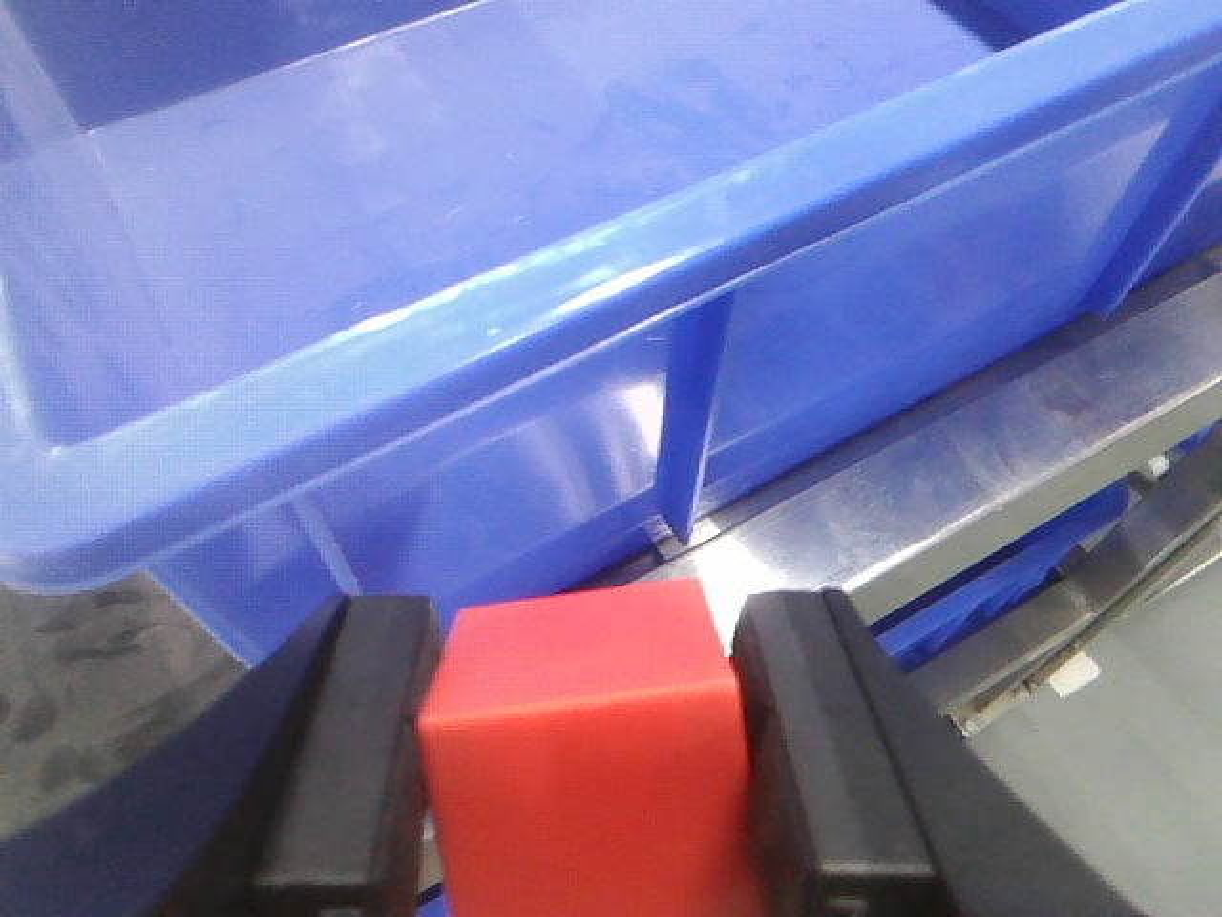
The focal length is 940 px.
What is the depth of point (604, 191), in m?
0.408
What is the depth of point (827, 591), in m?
0.116
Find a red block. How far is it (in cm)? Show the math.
Pixel: (583, 744)
Edge pixels: (426, 777), (745, 745)
Apparent size = sqrt((745 - 426)**2 + (777 - 745)**2) = 321 px
Actual size ~ 3.5 cm
Depth = focal length * actual size / apparent size = 940 * 3.5 / 321 = 10.2 cm
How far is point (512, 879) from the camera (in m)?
0.105
